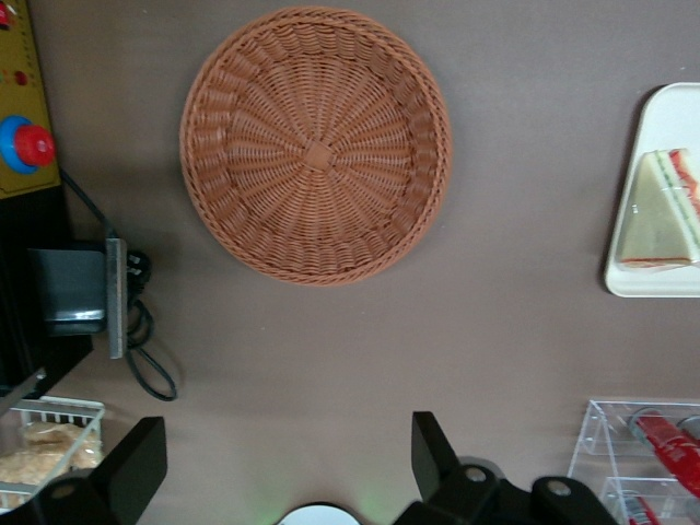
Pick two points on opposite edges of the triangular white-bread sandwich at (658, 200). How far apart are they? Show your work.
Physical size ≈ 14.1 cm
Edge pixels: (658, 151), (658, 269)
Apparent size = 269 − 151 = 118 px
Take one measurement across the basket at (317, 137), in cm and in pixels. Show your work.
Physical size ≈ 29.2 cm
Edge pixels: (181, 146), (451, 146)
Apparent size = 451 − 181 = 270 px
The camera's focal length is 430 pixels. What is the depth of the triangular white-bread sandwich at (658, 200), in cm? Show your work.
Depth = focal length × physical size ÷ apparent size = 430 × 14.1 ÷ 118 = 51.4 cm
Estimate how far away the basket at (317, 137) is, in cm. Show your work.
Depth = focal length × physical size ÷ apparent size = 430 × 29.2 ÷ 270 = 46.5 cm
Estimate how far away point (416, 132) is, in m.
0.484
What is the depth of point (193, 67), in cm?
47.7
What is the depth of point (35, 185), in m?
0.471
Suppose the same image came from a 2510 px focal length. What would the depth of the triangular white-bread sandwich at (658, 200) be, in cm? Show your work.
Depth = focal length × physical size ÷ apparent size = 2510 × 14.1 ÷ 118 = 299.9 cm
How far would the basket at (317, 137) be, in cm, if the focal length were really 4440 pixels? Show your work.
Depth = focal length × physical size ÷ apparent size = 4440 × 29.2 ÷ 270 = 480.2 cm
